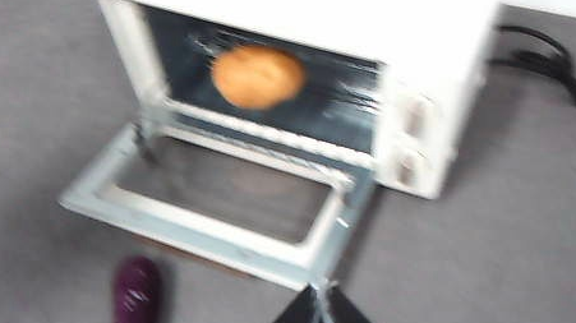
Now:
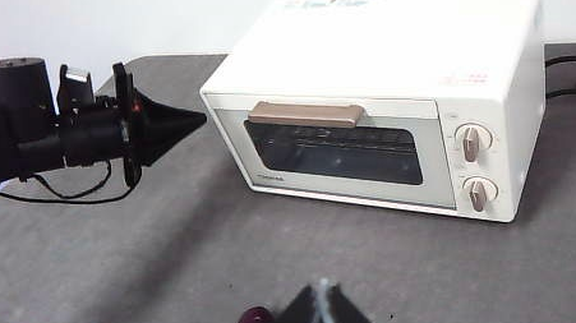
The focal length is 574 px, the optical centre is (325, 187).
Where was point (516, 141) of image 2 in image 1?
[456, 115]
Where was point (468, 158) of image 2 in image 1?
[406, 130]
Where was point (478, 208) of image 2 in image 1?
[402, 180]
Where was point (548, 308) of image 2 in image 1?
[455, 293]
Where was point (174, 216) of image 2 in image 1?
[44, 128]
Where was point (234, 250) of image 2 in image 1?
[117, 182]
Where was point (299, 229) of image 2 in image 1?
[198, 167]
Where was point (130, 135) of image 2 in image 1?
moved
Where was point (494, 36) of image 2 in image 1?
out of view
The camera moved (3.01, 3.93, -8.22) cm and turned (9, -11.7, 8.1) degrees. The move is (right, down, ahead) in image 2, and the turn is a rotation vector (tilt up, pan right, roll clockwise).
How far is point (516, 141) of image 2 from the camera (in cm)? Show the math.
In image 1: (456, 115)
Lens distortion: small
Corrected for the turn = (456, 115) rotated by (-9, 11.7, -8.1) degrees = (579, 176)
Shift in x = 579 - 516 = 63 px
Pixels from centre = 579 - 325 = 254 px
Depth = (focal length * move right - pixels from centre * move ahead) / shift = (574 * 3.01 - 254 * (-8.22)) / 63 = (1727.74 - (-2087.88)) / 63 = 3815.62 / 63 = 60.6 cm
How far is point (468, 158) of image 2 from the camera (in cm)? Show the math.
In image 1: (406, 130)
Lens distortion: small
Corrected for the turn = (406, 130) rotated by (-9, 11.7, -8.1) degrees = (527, 200)
Shift in x = 527 - 468 = 59 px
Pixels from centre = 527 - 325 = 202 px
Depth = (focal length * move right - pixels from centre * move ahead) / shift = (574 * 3.01 - 202 * (-8.22)) / 59 = (1727.74 - (-1660.44)) / 59 = 3388.18 / 59 = 57.4 cm
